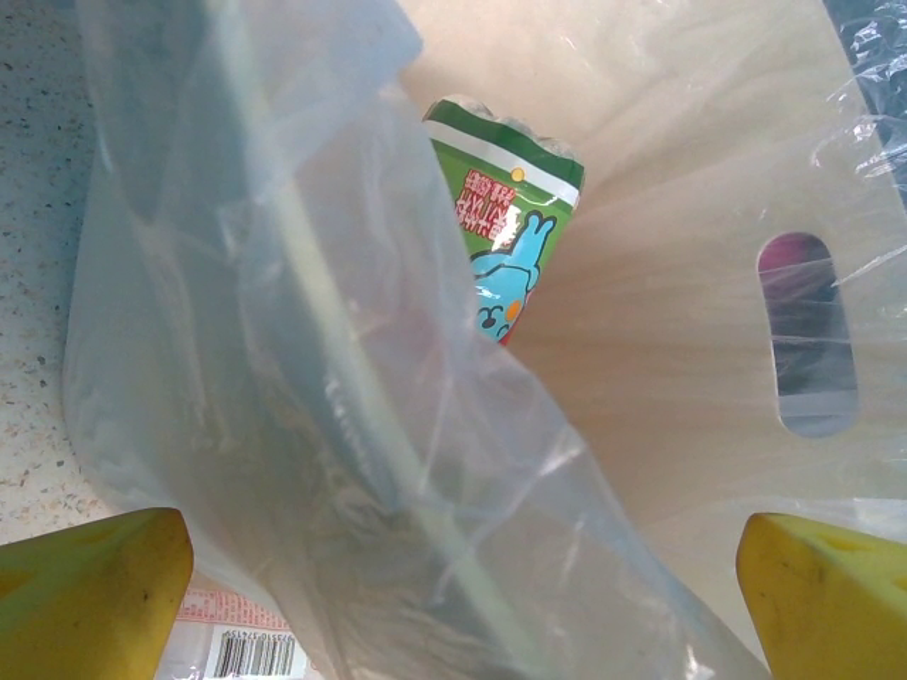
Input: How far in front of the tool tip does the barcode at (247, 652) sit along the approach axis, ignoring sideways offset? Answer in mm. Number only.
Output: 88
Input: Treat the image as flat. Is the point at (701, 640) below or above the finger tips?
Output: below
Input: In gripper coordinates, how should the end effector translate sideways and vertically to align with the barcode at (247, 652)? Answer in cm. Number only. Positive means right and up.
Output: [-9.7, -16.7]
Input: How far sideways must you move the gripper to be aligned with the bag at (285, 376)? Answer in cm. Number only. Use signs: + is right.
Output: -2.5
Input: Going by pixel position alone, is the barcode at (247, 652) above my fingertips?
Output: no
